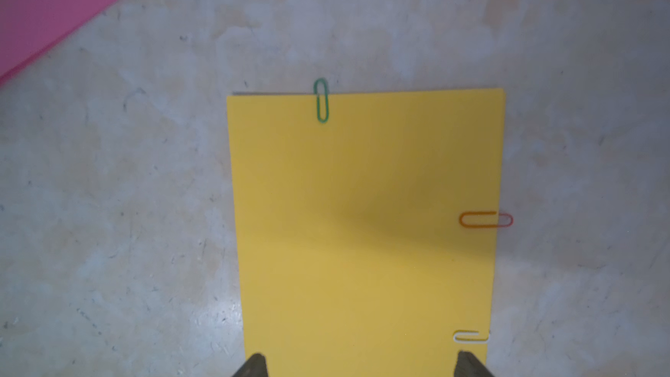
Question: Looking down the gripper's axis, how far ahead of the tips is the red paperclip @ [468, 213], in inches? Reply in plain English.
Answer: Roughly 2.5 in ahead of the tips.

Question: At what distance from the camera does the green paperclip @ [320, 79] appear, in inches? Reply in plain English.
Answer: I'd say 5.4 in.

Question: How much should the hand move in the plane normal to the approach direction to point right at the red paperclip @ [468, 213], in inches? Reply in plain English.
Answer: The in-plane displacement from the gripper axis to the red paperclip @ [468, 213] amounts to 2.2 in right and 0.9 in up.

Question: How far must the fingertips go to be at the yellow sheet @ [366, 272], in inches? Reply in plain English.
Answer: Roughly 2.2 in.

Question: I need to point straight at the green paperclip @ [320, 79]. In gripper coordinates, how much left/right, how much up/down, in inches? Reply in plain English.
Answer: It's 1.0 in left and 3.4 in up in the gripper's frame.

